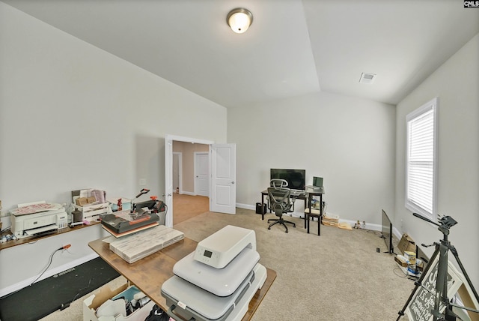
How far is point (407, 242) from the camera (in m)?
2.71
